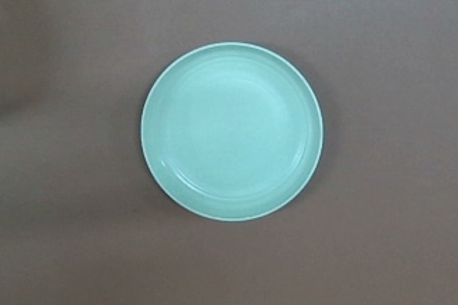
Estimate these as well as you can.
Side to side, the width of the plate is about 195 millimetres.
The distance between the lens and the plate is 597 millimetres.
